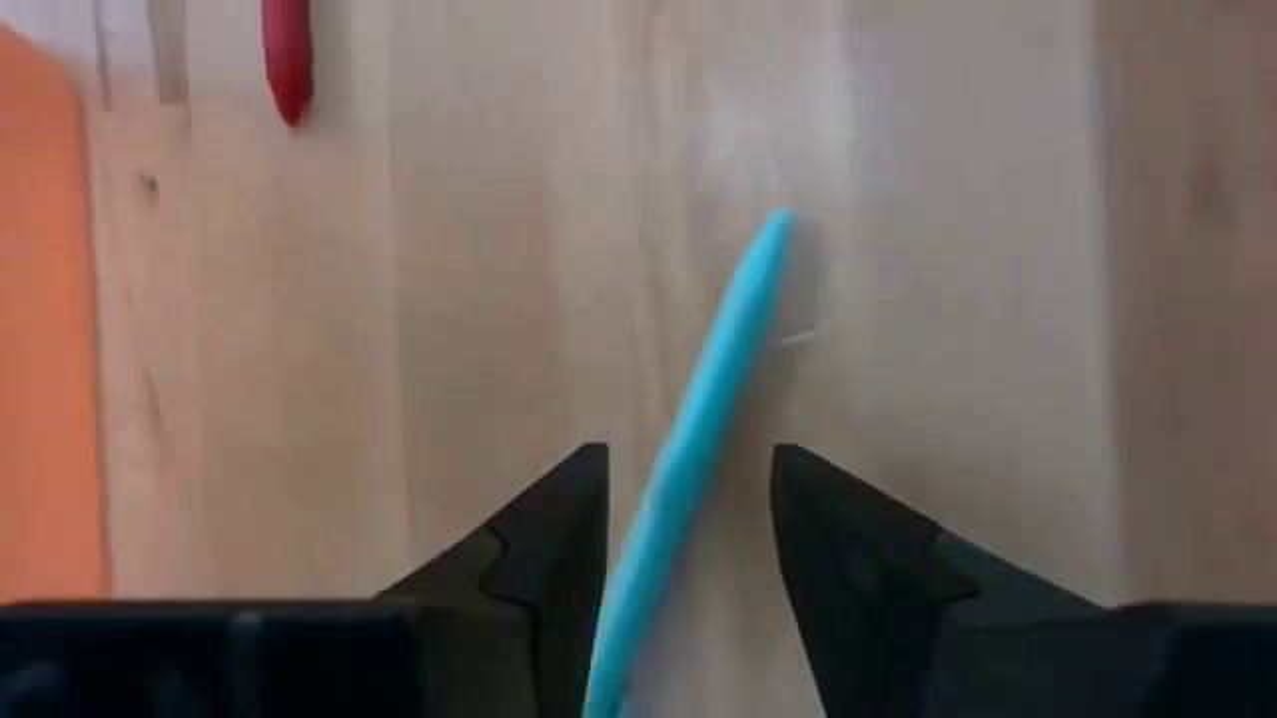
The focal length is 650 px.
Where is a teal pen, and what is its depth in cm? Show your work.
Position in the image: (703, 427)
Edge pixels: (660, 454), (712, 474)
Span in pixels = sqrt((712 - 660)^2 + (474 - 454)^2) = 56 px
Actual span ≈ 1.0 cm
Depth = focal length * actual span / span in pixels = 650 * 1.0 / 56 = 11.6 cm
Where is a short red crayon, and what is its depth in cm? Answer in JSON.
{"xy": [290, 58], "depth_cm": 12.7}
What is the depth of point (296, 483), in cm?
12.9
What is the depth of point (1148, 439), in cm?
11.3
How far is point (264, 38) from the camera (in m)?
0.13
